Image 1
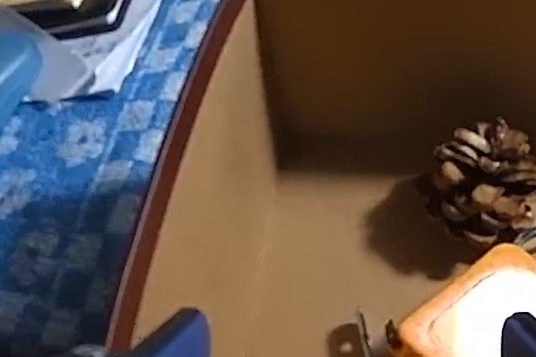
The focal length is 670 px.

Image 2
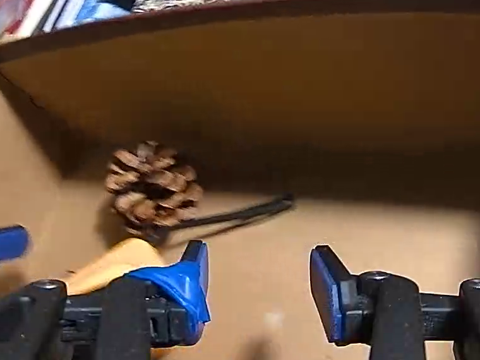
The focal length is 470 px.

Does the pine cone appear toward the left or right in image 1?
right

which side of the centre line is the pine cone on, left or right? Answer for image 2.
left

